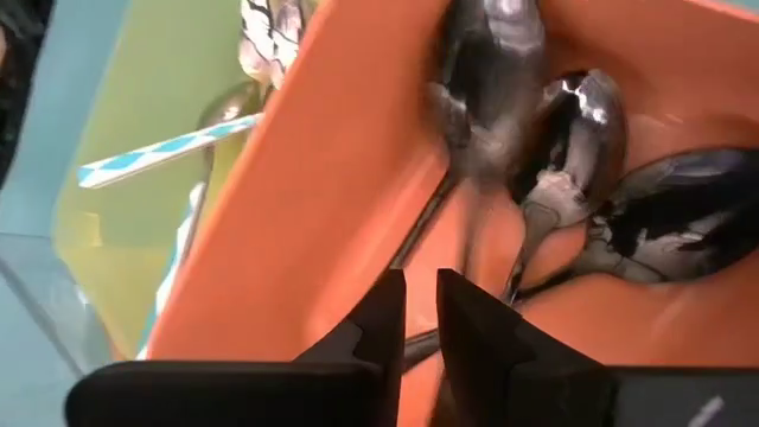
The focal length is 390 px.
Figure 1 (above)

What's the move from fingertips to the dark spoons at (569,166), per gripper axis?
5.4 centimetres right, then 2.7 centimetres up, then 3.3 centimetres forward
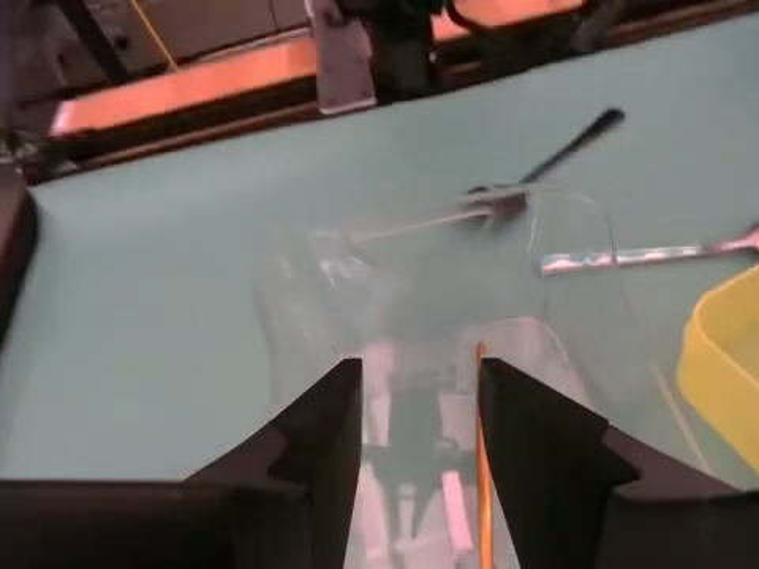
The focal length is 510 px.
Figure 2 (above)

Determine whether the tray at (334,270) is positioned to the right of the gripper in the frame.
no
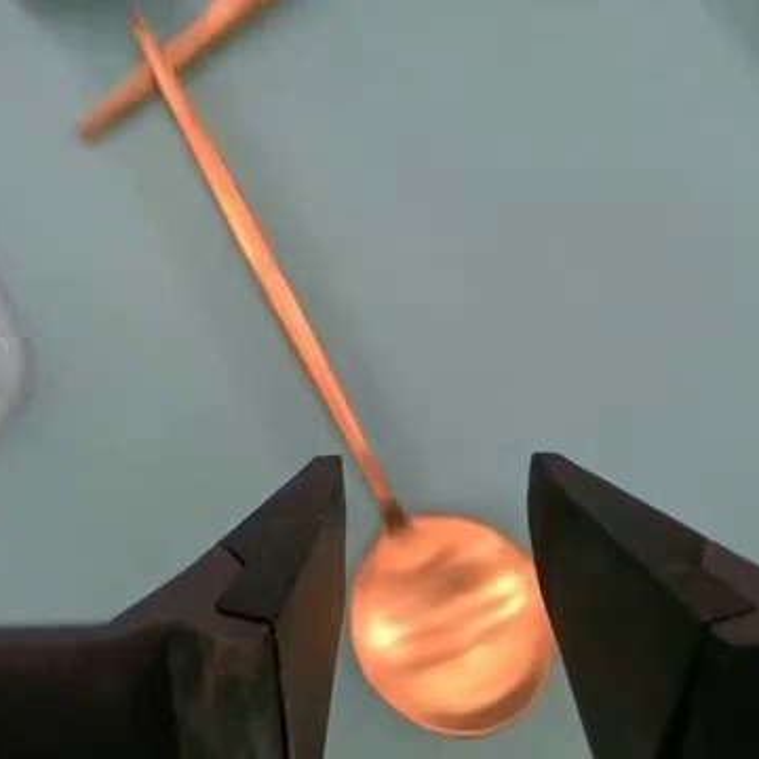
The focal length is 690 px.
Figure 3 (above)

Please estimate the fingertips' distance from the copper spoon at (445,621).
8.0 centimetres
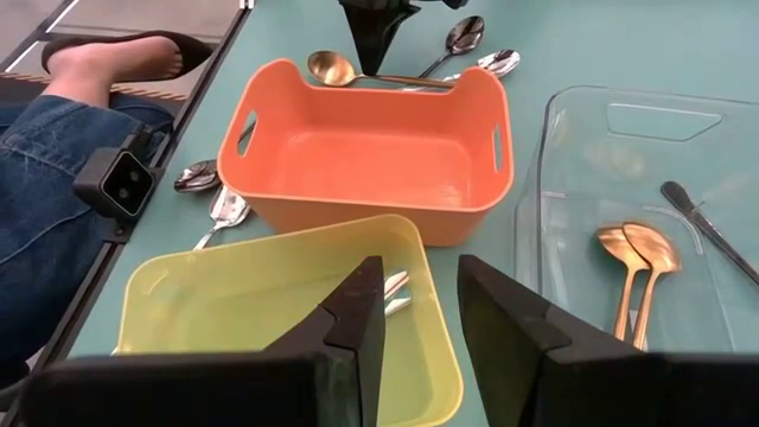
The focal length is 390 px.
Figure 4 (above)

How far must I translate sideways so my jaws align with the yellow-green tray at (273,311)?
8.9 centimetres left
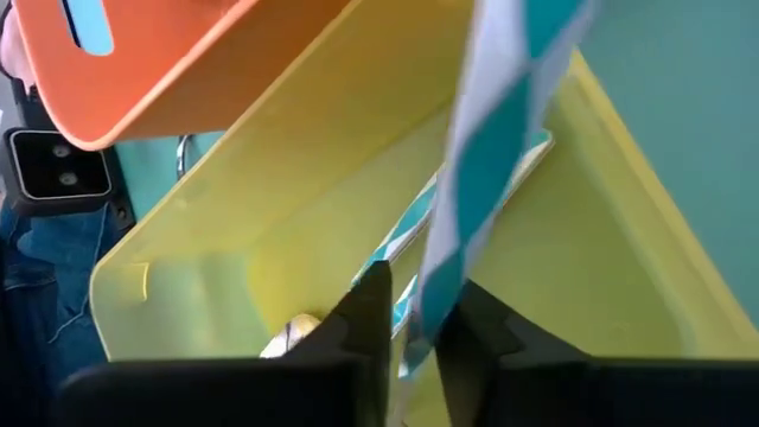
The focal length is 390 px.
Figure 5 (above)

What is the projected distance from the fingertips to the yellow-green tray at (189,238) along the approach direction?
4.5 centimetres
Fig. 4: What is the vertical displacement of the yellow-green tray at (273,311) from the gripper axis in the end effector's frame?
11.5 centimetres down
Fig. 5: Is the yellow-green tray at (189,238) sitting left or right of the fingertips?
left
